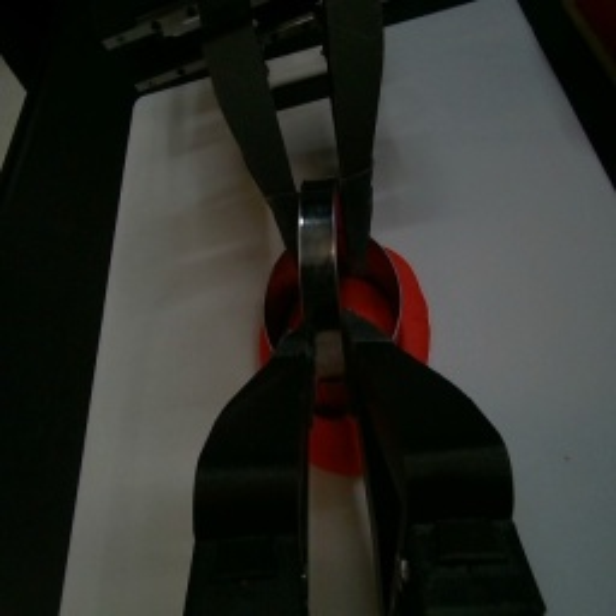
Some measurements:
dist the surface at (297, 403) to the surface at (275, 378) - 1.4 centimeters
est. distance the surface at (383, 535) to the surface at (347, 210) - 10.4 centimeters
nearest to cam (the surface at (347, 210)|the surface at (297, 403)) - the surface at (297, 403)
distance camera to the surface at (232, 429) - 8.3 centimeters
depth of the surface at (383, 535) - 10.2 centimeters
the surface at (434, 152) to the surface at (602, 253) straight line - 9.6 centimeters
more distant of the surface at (275, 378) / the surface at (602, 253) - the surface at (602, 253)
the surface at (434, 152) z distance from camera - 22.8 centimeters
